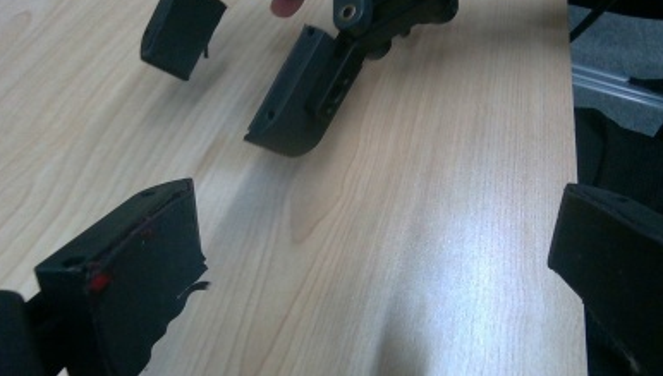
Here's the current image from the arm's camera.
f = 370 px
Estimate how far the spot at pixel <322, 203> lies from the spot at pixel <4, 201> in the physical scene. Answer: 5.8 inches
How far does the camera sit from the spot at pixel <11, 344>? Answer: 2.0 inches
What's the spatial distance between the spot at pixel <6, 50> and the spot at pixel <225, 60>? Answer: 5.2 inches
the depth at the spot at pixel <6, 50>? Answer: 9.0 inches
What's the depth of the spot at pixel <4, 201> in this frame? Answer: 6.9 inches
What distance is the spot at pixel <225, 60> from the camera at? Answer: 9.0 inches
